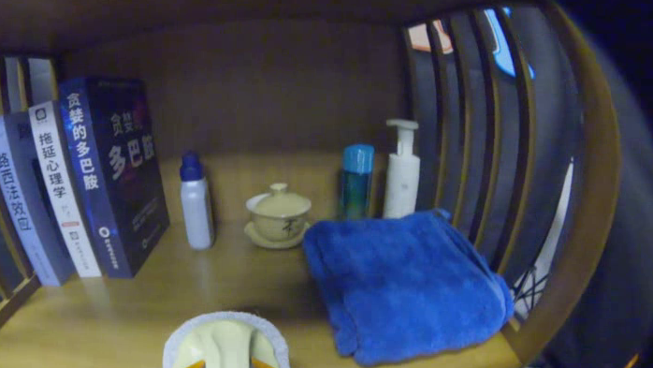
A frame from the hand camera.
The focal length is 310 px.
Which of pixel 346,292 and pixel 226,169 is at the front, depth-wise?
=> pixel 346,292
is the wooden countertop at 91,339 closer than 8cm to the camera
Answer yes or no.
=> no
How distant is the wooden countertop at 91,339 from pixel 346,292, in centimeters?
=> ~23.2cm
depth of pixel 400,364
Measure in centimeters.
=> ~19.7cm
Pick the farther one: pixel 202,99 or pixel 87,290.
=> pixel 202,99
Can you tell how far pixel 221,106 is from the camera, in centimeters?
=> ~40.9cm
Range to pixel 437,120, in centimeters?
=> ~38.6cm
